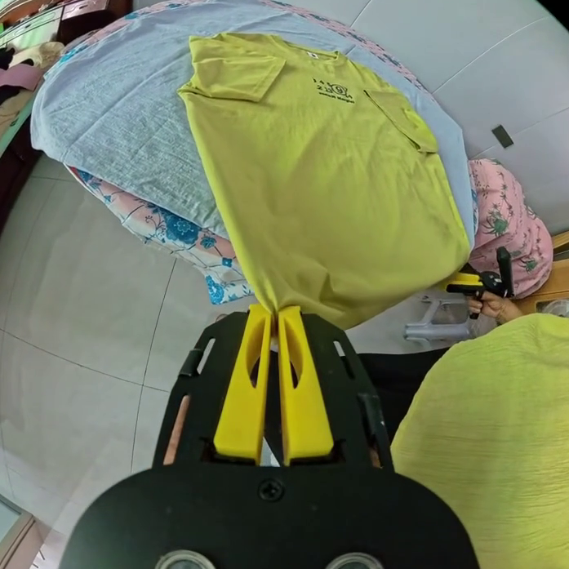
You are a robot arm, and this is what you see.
Operator: Work out how far point [122, 300] is from the camera's viewpoint. Report lengths in mm. Number only.
Robot: 1215
Operator: I'd like the distance from the camera to point [122, 203]. Report lengths in mm. Number only.
Robot: 333
Operator: Range to point [295, 180], in mm? Number only.
Robot: 453
Operator: Could you estimate how far point [122, 273] is from the camera, in mm? Number only.
Robot: 1236
Operator: What's the distance from my viewpoint to point [72, 234], in mm? Number only.
Robot: 1135
Operator: Please tell me the depth of point [121, 331] as seen from the camera. Report lengths in mm. Number only.
Robot: 1185
Operator: Find the distance between point [146, 415] and the camera. Report lengths in mm. Number only.
Robot: 1169
